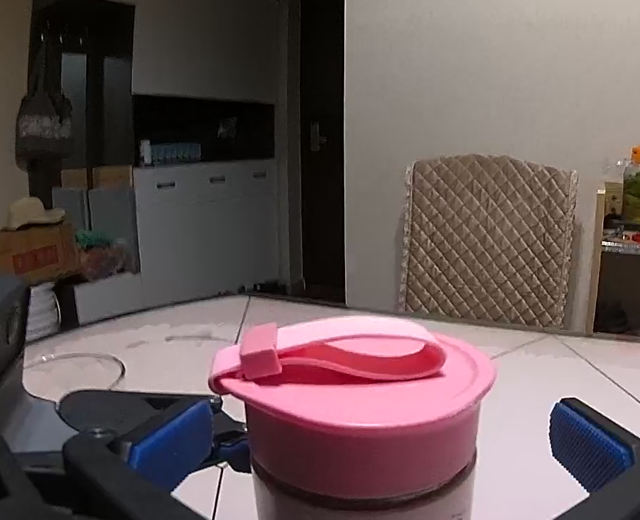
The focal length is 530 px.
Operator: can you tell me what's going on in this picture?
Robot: a gripper with blue pads is open around a container with a pink lid on a table, with a covered chair, white cabinets and a dark door in the background.
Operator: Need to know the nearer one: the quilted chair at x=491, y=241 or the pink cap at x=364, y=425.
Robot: the pink cap
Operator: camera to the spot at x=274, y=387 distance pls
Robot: 16 cm
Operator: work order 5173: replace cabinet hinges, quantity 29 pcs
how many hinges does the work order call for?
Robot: it calls for 29 pcs.
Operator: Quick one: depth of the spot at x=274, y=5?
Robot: 299 cm
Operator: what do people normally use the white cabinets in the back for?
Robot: storing things
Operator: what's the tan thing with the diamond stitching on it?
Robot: a chair with a quilted cover
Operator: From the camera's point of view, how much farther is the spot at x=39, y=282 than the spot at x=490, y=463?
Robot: 160 cm
